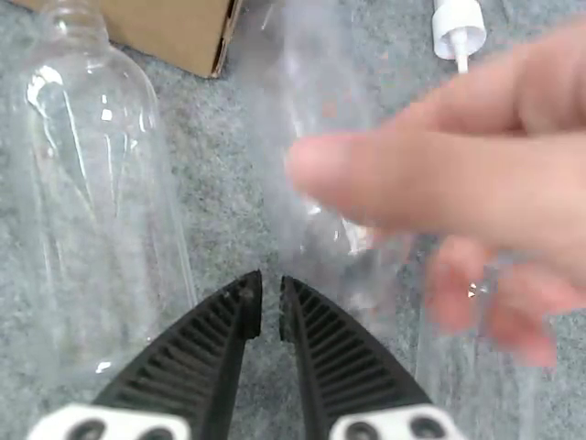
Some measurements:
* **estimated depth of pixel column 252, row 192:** 16.4 centimeters.
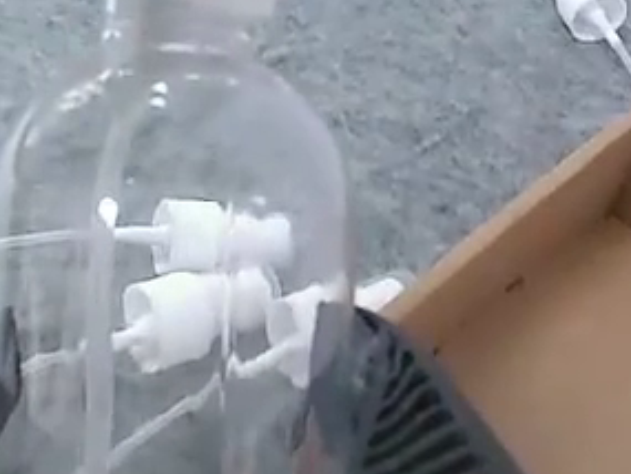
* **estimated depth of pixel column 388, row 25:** 39.9 centimeters.
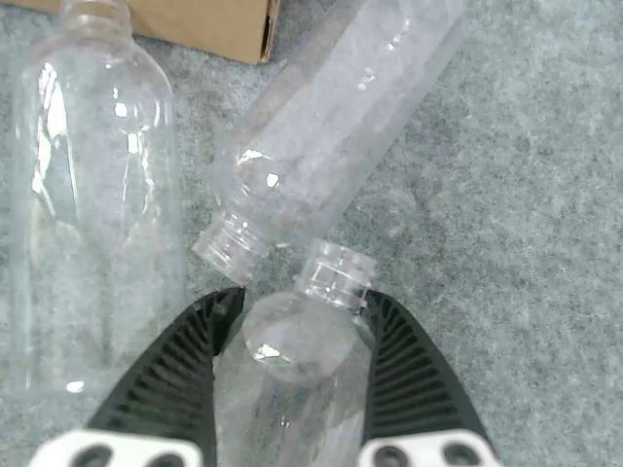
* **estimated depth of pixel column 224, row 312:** 11.7 centimeters.
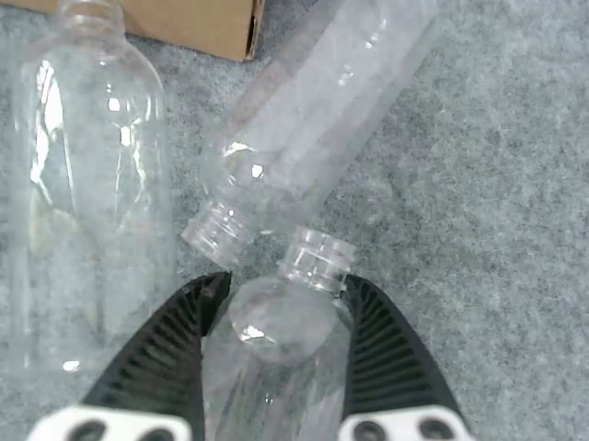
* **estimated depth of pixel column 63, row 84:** 13.8 centimeters.
